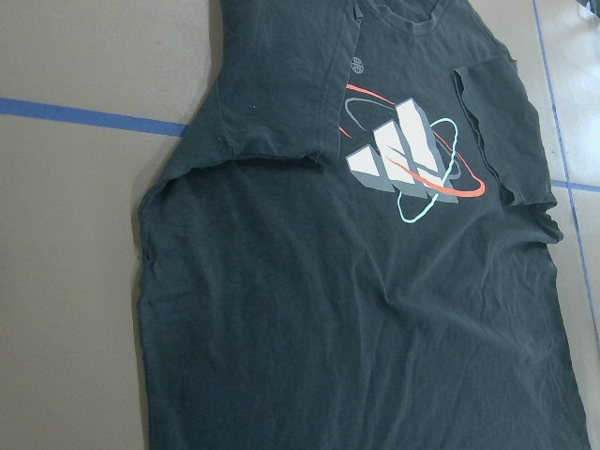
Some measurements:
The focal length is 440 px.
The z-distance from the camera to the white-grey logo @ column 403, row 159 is 45.5 cm.
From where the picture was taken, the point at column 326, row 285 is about 36.2 cm away.
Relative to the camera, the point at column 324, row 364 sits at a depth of 34.8 cm.
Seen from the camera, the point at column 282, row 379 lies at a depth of 32.4 cm.
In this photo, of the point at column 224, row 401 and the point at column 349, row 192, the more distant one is the point at column 349, row 192.
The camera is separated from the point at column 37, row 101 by 26.2 cm.
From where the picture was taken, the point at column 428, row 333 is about 42.7 cm away.
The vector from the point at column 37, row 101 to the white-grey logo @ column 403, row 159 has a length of 32.9 cm.
